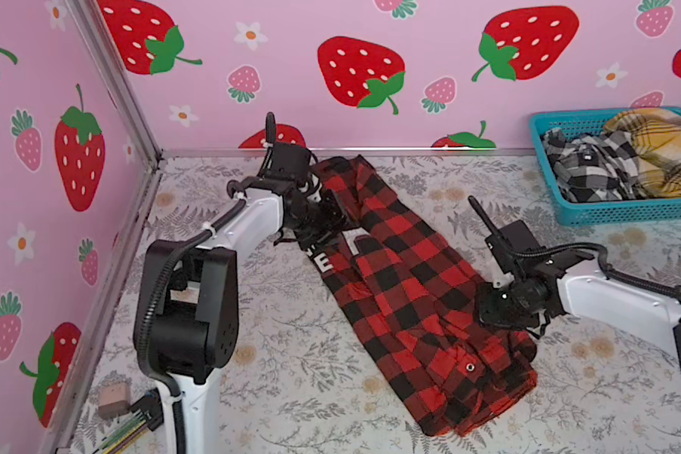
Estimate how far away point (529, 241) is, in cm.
76.6
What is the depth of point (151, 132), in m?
1.222
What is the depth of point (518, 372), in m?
0.905
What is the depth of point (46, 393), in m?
0.896
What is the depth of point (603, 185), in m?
1.052
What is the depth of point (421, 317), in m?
0.942
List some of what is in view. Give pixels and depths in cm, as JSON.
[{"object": "black white plaid shirt", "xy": [588, 167], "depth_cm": 107.1}, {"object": "teal plastic laundry basket", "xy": [603, 164], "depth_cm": 108.6}, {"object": "bundle of coloured wires", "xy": [117, 445], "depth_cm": 82.9}, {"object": "yellow plaid shirt", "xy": [670, 153], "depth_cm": 108.8}, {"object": "small brown block", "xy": [113, 398], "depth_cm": 86.4}]
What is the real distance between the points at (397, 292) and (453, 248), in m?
0.164
